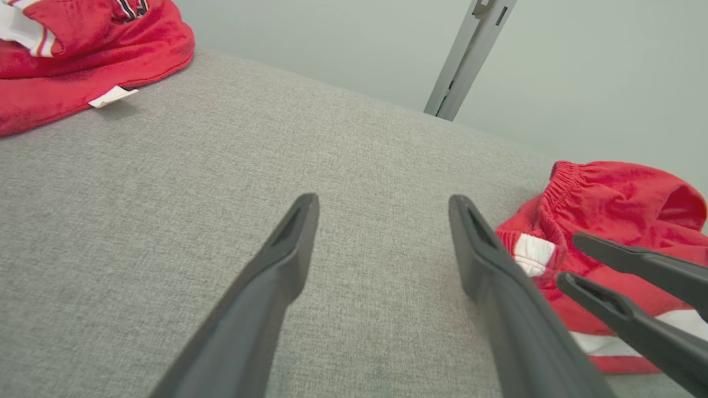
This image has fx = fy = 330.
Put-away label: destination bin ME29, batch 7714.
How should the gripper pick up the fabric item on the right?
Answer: Pinch a raised fold of the fabric gently and lift it slowly so that it does not snag.
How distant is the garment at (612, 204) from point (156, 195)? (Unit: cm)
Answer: 33.9
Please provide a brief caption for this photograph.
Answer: Gripper above a grey surface with red garments
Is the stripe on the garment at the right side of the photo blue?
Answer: No, it is white.
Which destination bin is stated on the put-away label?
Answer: The stated destination bin is ME29.
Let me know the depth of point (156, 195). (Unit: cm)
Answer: 20.4
